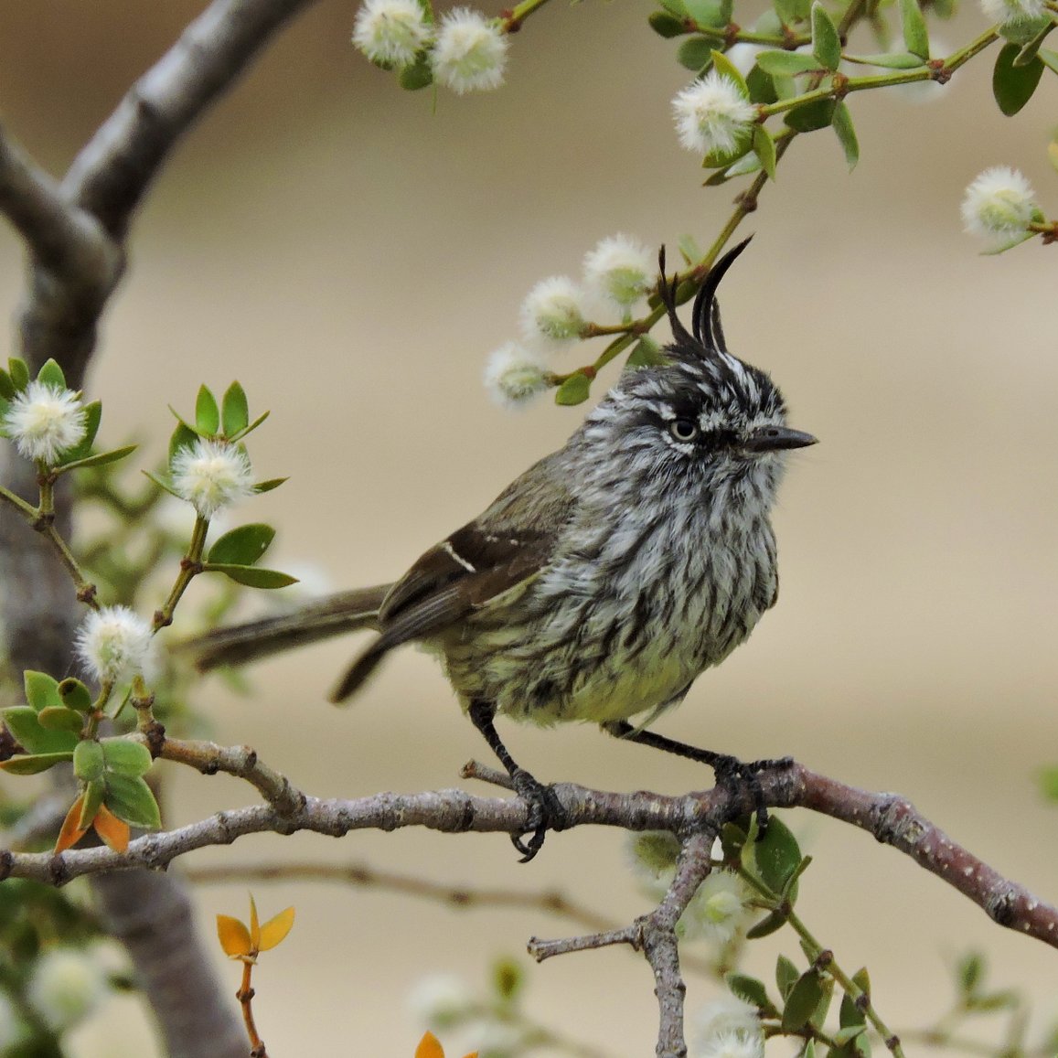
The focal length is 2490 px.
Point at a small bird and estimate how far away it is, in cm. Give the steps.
Location: (593, 562)
Edge pixels: (334, 699), (786, 413)
Apparent size = √((786 - 334)² + (699 - 413)²) = 535 px
Real size ≈ 7.6 cm
Depth = focal length · real size / apparent size = 2490 · 7.6 / 535 = 35.4 cm
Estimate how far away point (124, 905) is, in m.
0.312
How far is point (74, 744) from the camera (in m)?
0.233
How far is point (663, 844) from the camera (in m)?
0.279
